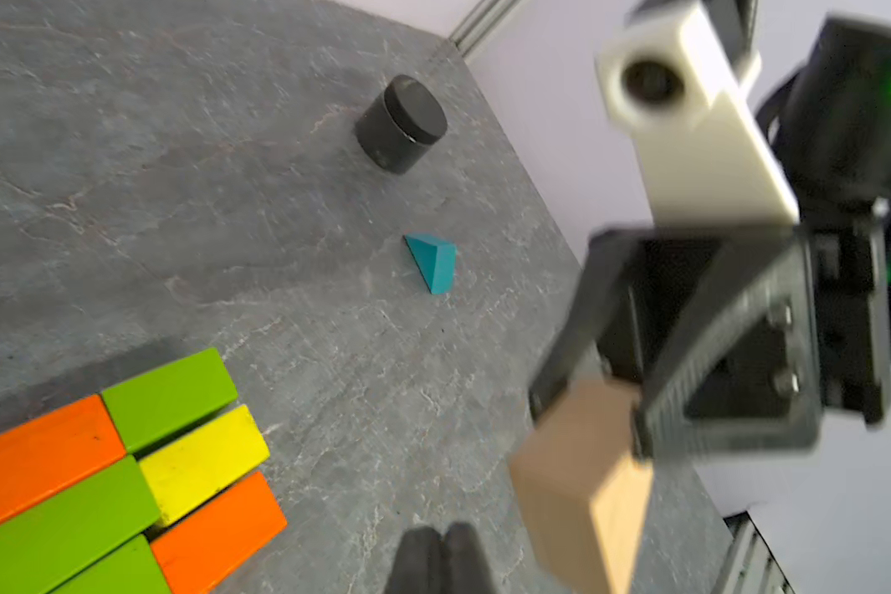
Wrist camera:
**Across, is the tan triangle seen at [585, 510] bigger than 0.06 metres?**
No

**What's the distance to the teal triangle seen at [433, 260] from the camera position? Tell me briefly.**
Approximately 0.496 metres.

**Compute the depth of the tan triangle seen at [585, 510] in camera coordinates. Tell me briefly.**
Looks like 0.133 metres.

